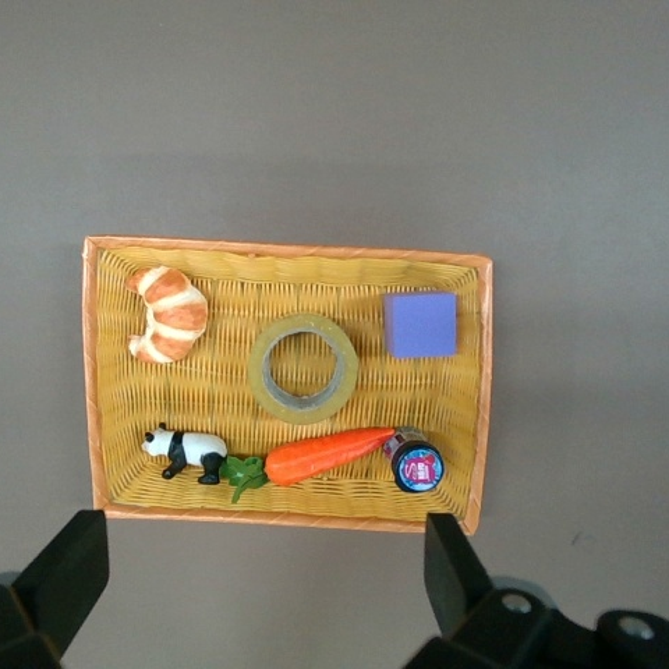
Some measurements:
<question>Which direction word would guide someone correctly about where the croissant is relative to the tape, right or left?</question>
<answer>Left</answer>
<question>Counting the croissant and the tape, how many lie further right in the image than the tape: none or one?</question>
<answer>None</answer>
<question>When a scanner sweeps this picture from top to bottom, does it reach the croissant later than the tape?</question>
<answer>No</answer>
